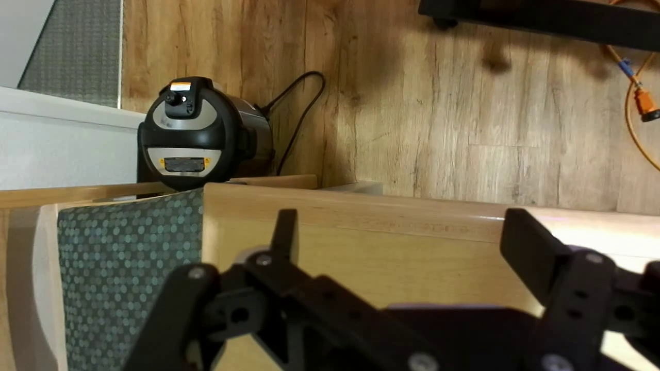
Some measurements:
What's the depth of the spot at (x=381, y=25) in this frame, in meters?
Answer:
approximately 1.060 meters
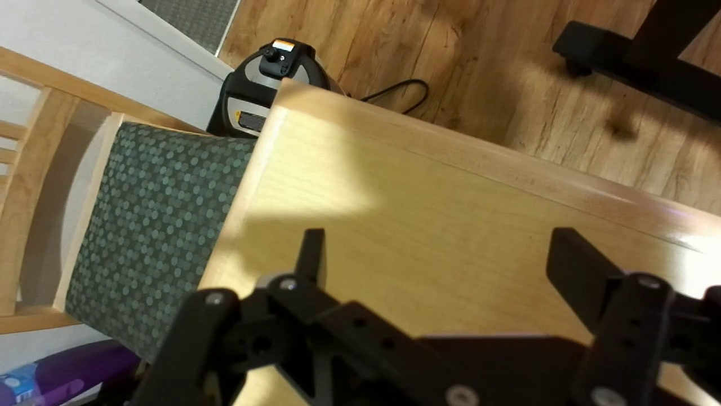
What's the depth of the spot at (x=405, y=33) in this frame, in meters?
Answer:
approximately 1.154 meters
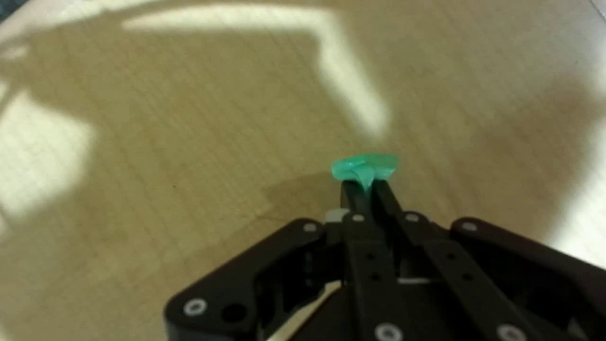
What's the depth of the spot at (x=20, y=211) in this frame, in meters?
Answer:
approximately 0.198 meters
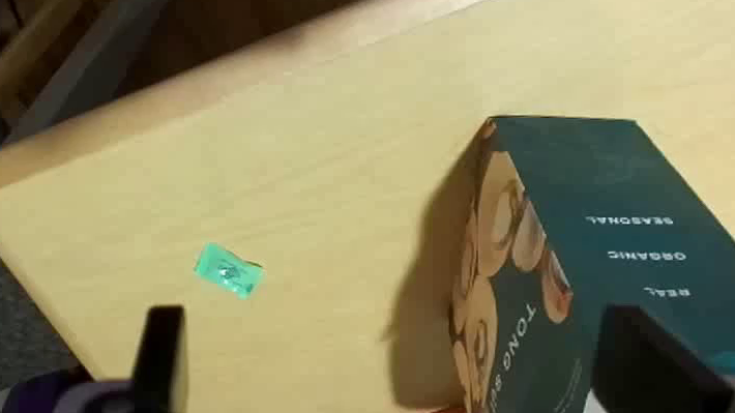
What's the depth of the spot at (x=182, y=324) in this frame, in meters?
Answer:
approximately 0.149 meters
